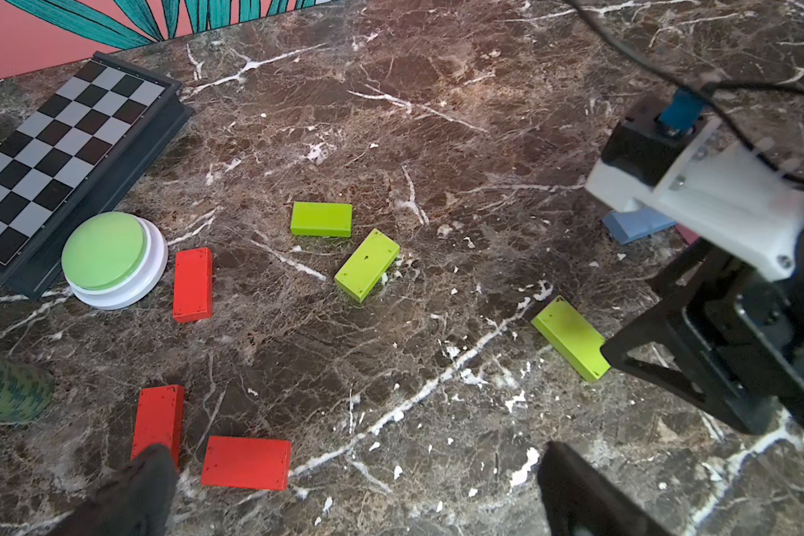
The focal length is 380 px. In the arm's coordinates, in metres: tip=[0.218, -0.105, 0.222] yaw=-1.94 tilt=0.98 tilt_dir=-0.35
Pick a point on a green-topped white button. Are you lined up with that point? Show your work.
Green-topped white button: pixel (110, 257)
Where the gripper would land if lowered straight down: (359, 469)
Error right in the picture ≈ -0.216 m
Error up in the picture ≈ 0.152 m
Picture right, in the arm's axes = (cos(yaw), sin(yaw)) = (cos(-1.94), sin(-1.94)) = (-0.361, -0.933)
Picture up, in the arm's axes = (-sin(yaw), cos(yaw)) = (0.933, -0.361)
Move = error right * picture right + error up * picture up = -0.216 * (-0.361, -0.933) + 0.152 * (0.933, -0.361) = (0.220, 0.147) m
New position = tip + move = (0.218, -0.105) + (0.220, 0.147) = (0.438, 0.042) m
Length of the move = sqrt(0.220^2 + 0.147^2) = 0.265 m
Lined up (within 0.02 m)? 0.265 >= 0.02, so no
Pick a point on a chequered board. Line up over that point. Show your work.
Chequered board: pixel (51, 166)
Where the gripper would land if lowered straight down: (359, 469)
Error right in the picture ≈ -0.301 m
Error up in the picture ≈ 0.245 m
Picture right, in the arm's axes = (cos(yaw), sin(yaw)) = (cos(-1.94), sin(-1.94)) = (-0.361, -0.933)
Picture up, in the arm's axes = (-sin(yaw), cos(yaw)) = (0.933, -0.361)
Move = error right * picture right + error up * picture up = -0.301 * (-0.361, -0.933) + 0.245 * (0.933, -0.361) = (0.337, 0.192) m
New position = tip + move = (0.218, -0.105) + (0.337, 0.192) = (0.555, 0.087) m
Length of the move = sqrt(0.337^2 + 0.192^2) = 0.388 m
Lined up to begin with (within 0.02 m)? 0.388 >= 0.02, so no
